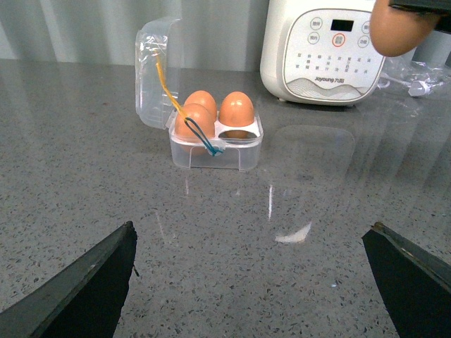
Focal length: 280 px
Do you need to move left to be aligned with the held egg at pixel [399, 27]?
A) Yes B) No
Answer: B
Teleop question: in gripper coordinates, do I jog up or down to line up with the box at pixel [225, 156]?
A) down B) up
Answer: A
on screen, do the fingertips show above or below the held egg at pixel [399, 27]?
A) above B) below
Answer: B
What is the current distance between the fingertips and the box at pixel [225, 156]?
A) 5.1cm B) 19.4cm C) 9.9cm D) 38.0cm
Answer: B
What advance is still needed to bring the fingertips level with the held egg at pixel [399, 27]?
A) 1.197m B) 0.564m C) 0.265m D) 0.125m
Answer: D
